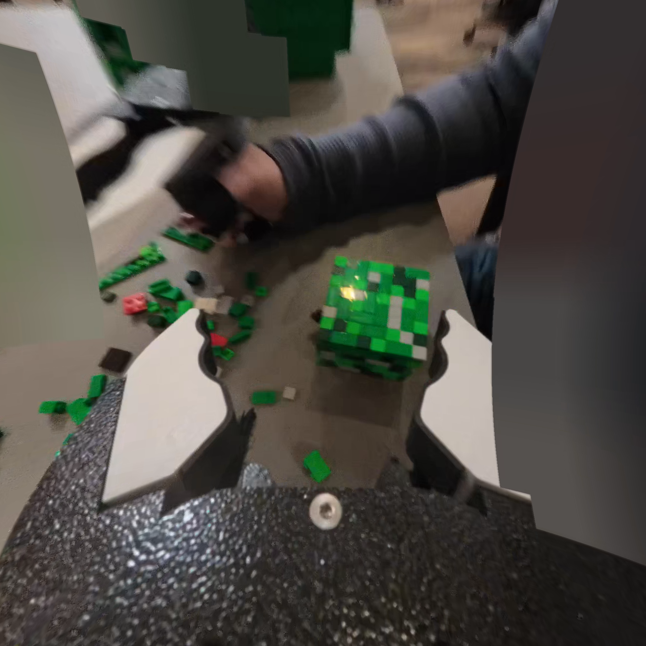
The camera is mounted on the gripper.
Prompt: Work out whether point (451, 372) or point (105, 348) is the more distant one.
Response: Point (105, 348).

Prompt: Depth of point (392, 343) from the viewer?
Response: Approx. 15.9 centimeters.

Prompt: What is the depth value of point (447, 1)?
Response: Approx. 229.3 centimeters.

